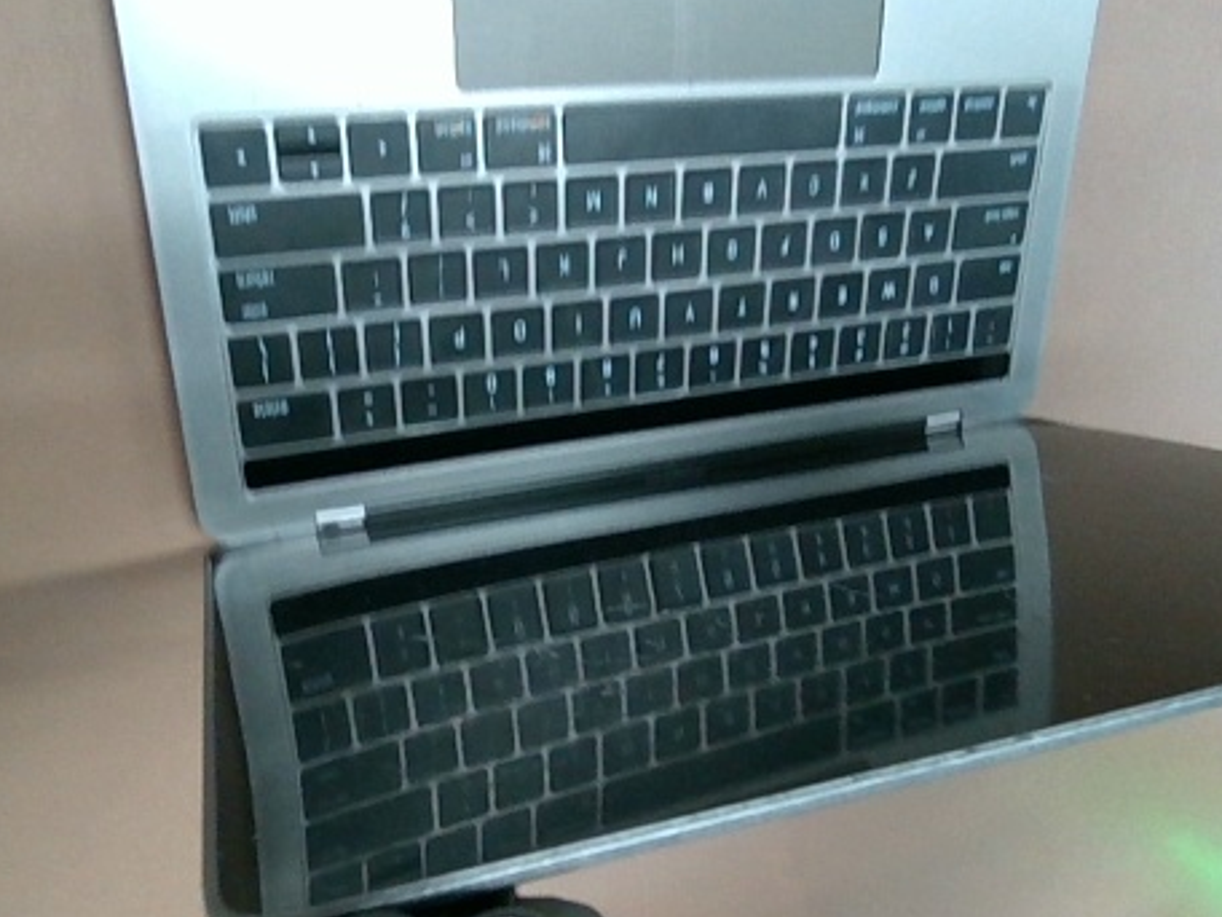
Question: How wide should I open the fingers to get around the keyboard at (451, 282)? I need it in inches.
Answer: ~3.9 inches.

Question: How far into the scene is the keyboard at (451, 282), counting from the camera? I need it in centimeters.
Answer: ~30.1 centimeters.

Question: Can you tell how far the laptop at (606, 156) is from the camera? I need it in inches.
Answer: ~11.9 inches.

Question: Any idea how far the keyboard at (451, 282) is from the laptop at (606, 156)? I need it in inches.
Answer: ~2.3 inches.

